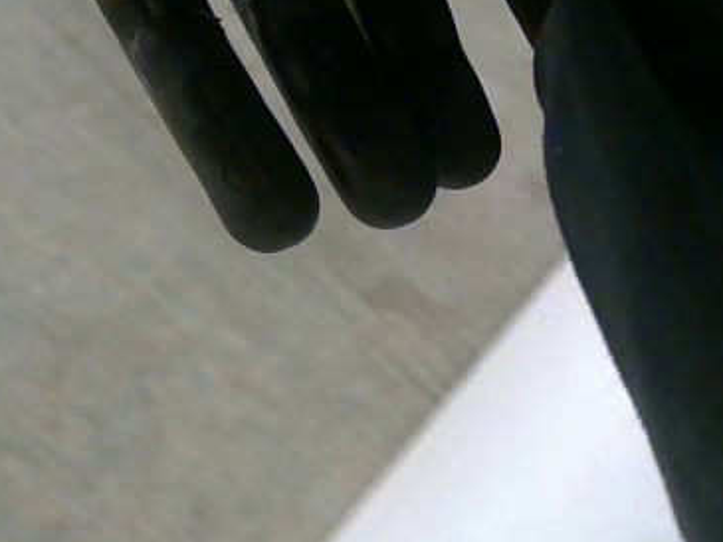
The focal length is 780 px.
Compute the depth of pixel 498,507 in camera coordinates. (Unit: metres) Reply in plain English.
Answer: Maybe 0.49 m.
What's the distance to pixel 462,362 from the camera position? (Unit: metres) Reply in plain English.
Answer: 0.72 m.
How far does the camera sit from pixel 22,353? (Unit: metres) Reply in plain English.
Answer: 0.64 m or so.
